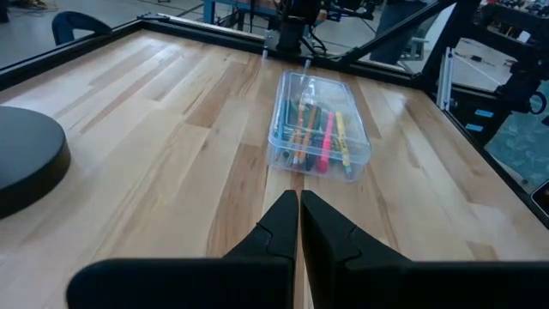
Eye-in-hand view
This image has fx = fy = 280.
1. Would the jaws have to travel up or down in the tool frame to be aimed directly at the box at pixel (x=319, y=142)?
down
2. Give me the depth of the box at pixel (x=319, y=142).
12.6 inches
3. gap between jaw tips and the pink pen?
8.8 inches
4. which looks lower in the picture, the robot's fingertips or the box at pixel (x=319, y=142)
the robot's fingertips
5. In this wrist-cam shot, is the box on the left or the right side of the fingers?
right
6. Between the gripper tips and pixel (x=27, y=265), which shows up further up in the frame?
the gripper tips
